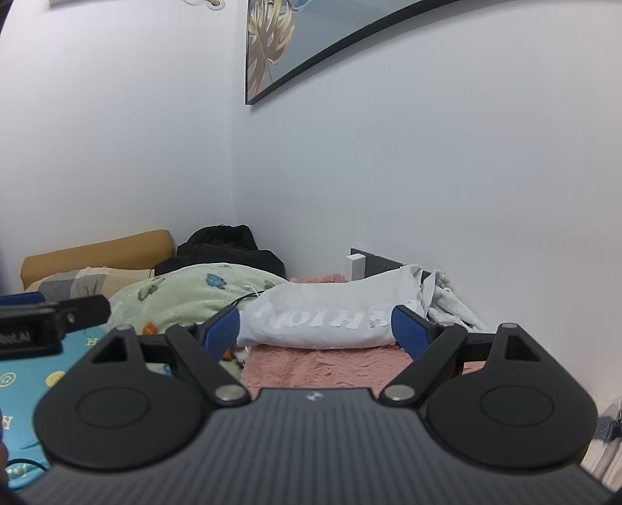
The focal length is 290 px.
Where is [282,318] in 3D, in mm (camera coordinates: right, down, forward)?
(-45, 99, 374)

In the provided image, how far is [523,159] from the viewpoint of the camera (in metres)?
0.326

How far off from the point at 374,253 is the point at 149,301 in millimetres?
510

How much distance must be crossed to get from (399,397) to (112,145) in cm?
148.5

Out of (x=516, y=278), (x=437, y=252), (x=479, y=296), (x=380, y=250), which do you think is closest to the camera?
(x=516, y=278)

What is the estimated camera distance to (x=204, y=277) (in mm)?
601

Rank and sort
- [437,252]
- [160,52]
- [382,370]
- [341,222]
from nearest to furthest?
[382,370] → [437,252] → [341,222] → [160,52]

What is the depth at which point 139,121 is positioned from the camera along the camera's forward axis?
1.097 metres

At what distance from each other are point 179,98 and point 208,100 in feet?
0.490

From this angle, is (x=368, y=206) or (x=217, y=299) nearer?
(x=217, y=299)

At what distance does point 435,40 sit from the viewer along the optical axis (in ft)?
1.303

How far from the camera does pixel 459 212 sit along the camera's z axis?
442 millimetres

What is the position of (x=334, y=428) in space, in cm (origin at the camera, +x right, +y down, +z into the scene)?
(0.4, 3.5, 4.6)

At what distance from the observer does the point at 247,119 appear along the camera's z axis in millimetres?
1139

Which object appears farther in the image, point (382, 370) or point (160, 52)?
point (160, 52)

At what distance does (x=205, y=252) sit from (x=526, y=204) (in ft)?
2.600

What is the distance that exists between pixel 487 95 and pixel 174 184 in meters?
1.306

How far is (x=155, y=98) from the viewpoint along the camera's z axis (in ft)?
3.640

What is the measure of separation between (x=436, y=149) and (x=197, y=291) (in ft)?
1.753

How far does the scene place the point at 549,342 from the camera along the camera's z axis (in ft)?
1.022

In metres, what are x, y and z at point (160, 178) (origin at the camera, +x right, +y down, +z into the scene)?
(-0.740, -0.314, 1.206)

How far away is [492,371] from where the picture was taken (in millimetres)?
57

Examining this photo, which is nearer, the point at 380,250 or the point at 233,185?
the point at 380,250
